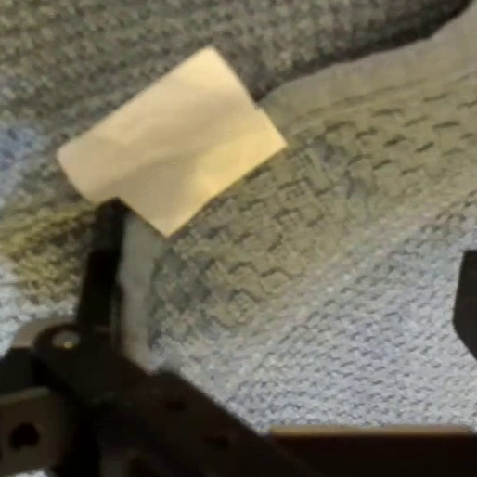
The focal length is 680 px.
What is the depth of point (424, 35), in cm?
16.4
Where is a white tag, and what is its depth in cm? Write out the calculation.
Position in the image: (171, 143)
Endpoints: (96, 204), (251, 97)
Span in pixels = sqrt((251 - 96)**2 + (204 - 97)**2) = 188 px
Real span ~ 4.0 cm
Depth = focal length * real span / span in pixels = 680 * 4.0 / 188 = 14.5 cm
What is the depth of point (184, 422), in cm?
8.9
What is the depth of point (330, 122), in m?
0.155
